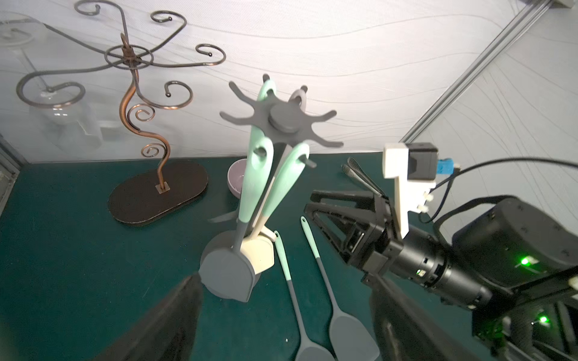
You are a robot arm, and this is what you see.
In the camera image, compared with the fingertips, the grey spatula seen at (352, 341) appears lower.
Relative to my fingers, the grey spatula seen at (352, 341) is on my right.
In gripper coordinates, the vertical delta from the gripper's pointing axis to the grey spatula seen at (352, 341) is 39.1 centimetres down.
